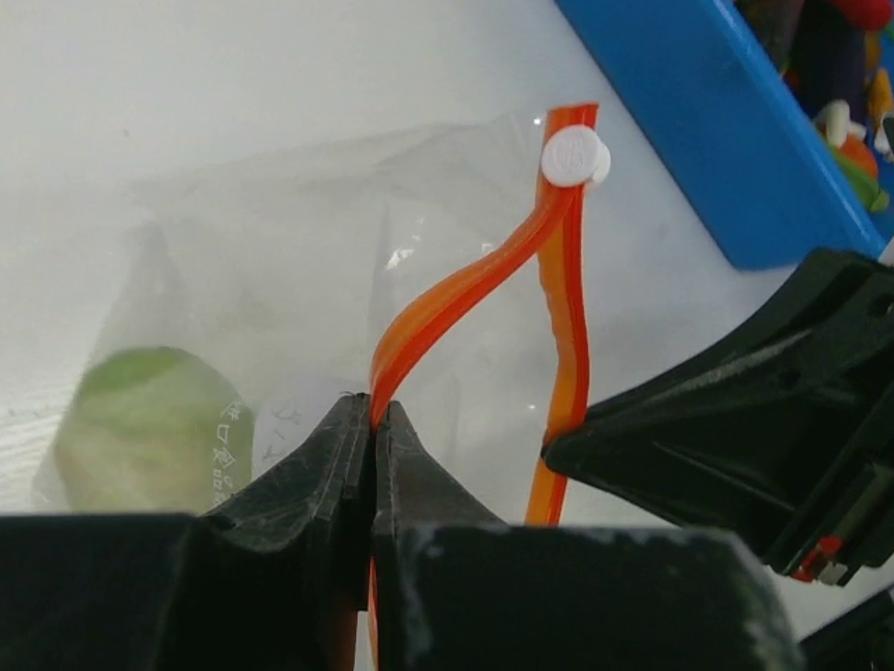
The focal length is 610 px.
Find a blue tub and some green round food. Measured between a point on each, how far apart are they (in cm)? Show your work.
Blue tub: at (676, 52), depth ≈ 45.6 cm
Green round food: at (158, 422), depth ≈ 34.7 cm
Gap across the image ≈ 43.9 cm
Depth gap = 45.6 - 34.7 = 10.9 cm
Total distance = √(gap across the image² + depth gap²) = √(43.9² + 10.9²) = 45.2 cm
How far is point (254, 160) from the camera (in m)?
0.40
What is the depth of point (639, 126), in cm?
53.5
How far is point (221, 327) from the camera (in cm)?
37.0
